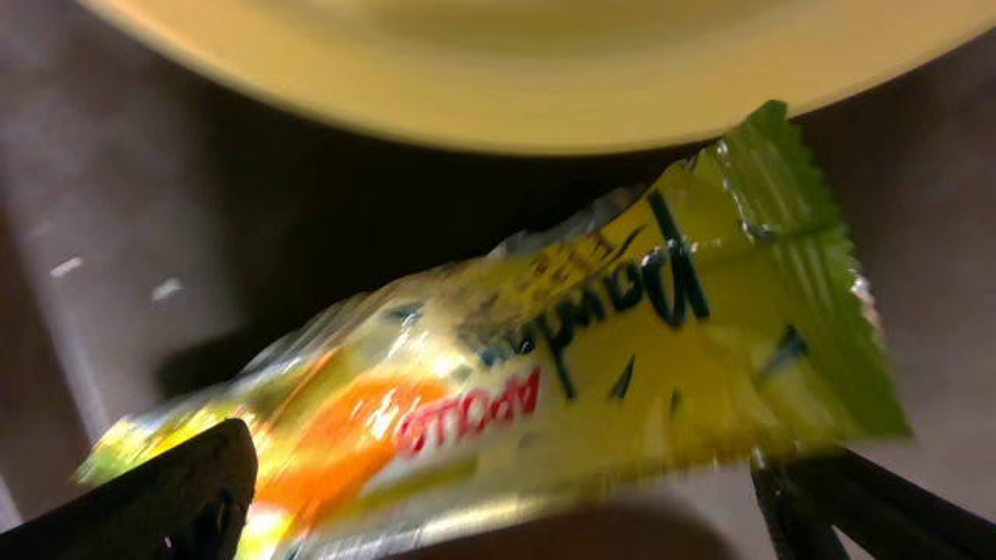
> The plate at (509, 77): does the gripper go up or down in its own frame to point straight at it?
Up.
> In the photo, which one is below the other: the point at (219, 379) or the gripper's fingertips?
The gripper's fingertips.
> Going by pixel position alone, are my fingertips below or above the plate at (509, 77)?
Below.
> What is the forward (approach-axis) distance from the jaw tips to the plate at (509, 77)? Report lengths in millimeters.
9 mm.
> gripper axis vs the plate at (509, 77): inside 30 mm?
No.
